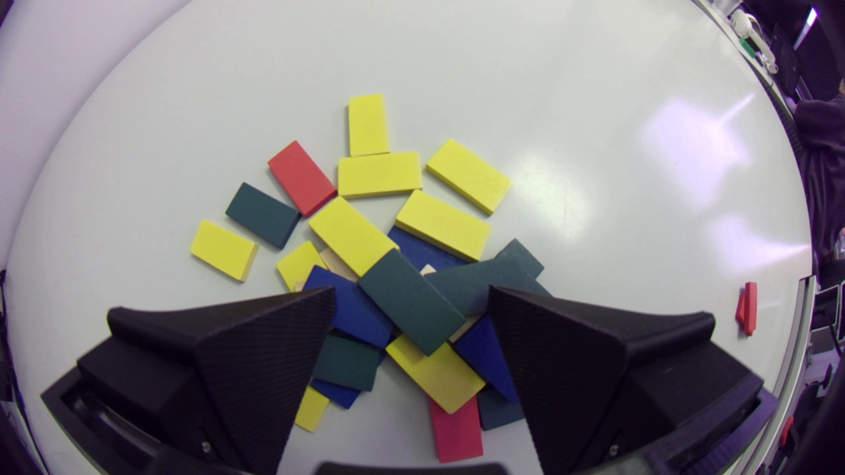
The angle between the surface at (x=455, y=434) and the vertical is 89 degrees.
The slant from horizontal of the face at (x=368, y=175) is 0 degrees.
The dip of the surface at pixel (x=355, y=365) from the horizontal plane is 2 degrees.
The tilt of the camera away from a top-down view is 14 degrees.
